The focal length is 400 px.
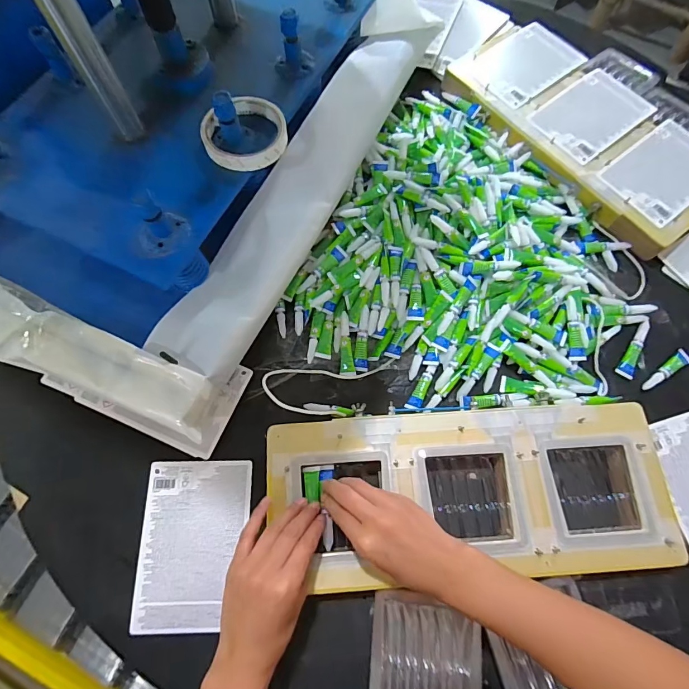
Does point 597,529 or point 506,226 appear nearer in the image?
point 597,529

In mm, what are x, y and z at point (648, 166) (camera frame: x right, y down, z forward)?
(427, -250, 562)

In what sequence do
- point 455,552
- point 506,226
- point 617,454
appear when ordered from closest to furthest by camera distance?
point 455,552
point 617,454
point 506,226

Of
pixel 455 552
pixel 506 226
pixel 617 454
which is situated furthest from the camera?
pixel 506 226

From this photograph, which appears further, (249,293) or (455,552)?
(249,293)

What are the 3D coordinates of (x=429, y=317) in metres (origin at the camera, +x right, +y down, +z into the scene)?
(0.105, -0.033, 0.492)

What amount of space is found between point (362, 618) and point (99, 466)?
335 millimetres

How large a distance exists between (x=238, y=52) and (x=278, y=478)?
0.506 metres

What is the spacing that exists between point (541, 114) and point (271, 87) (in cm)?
40.5

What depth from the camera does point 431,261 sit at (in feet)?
1.654

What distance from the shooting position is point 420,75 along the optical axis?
68.3 cm

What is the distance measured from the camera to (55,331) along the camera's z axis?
42.5cm

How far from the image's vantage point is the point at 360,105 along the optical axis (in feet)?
1.681

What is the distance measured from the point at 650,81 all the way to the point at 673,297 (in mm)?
376

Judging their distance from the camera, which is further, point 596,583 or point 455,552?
point 596,583

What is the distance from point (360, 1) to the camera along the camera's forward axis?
1.699 feet

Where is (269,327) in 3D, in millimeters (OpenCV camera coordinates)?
(-98, -22, 521)

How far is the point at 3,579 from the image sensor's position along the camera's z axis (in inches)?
23.87

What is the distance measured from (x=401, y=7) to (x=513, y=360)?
0.498 meters

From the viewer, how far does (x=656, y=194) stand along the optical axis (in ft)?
1.806

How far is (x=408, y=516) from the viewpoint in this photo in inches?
14.37

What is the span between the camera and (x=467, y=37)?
680 millimetres

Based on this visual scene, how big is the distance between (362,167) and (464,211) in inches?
6.57
